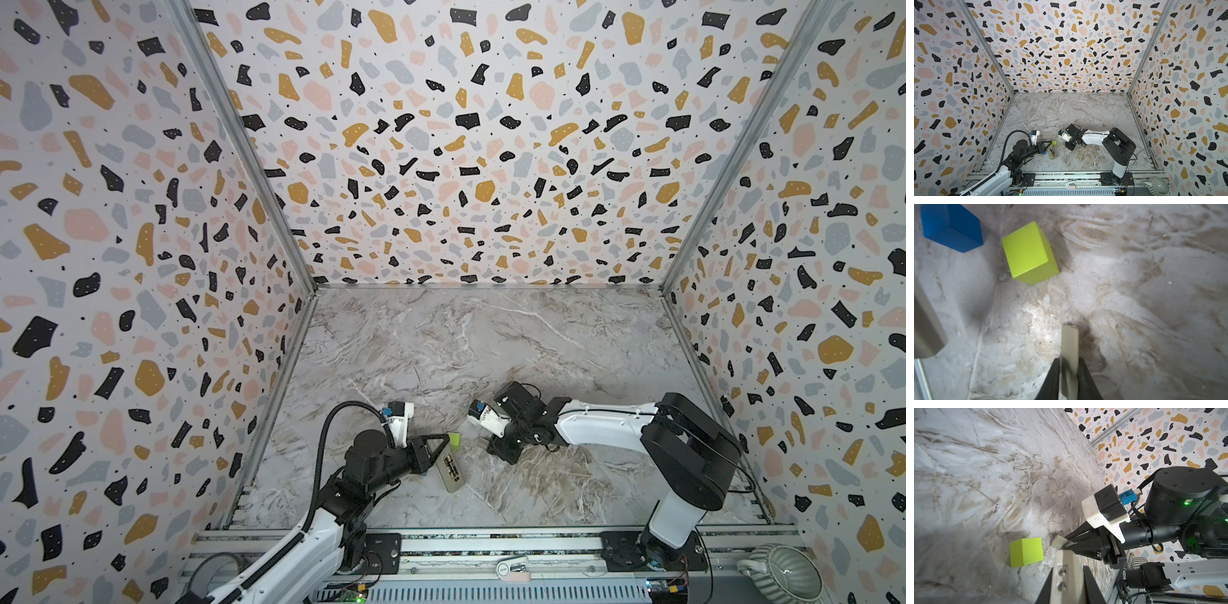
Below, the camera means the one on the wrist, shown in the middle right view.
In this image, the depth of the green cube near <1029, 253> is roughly 3 inches.
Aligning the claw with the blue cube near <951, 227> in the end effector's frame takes 4 inches left and 4 inches up.
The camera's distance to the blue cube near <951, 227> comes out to 4 inches.
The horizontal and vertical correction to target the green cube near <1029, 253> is 1 inch left and 3 inches up.
